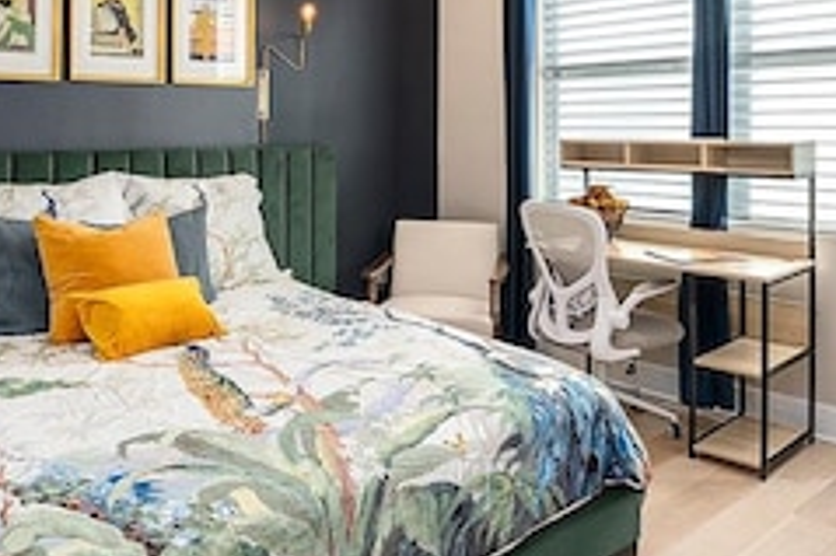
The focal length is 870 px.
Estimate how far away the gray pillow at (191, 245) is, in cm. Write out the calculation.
Edges: (201, 200), (210, 302)
Physical size ≈ 37.0 cm
Size in pixels = √((210 - 201)² + (302 - 200)²) = 102 px
Depth = focal length · physical size / size in pixels = 870 · 37.0 / 102 = 315.6 cm
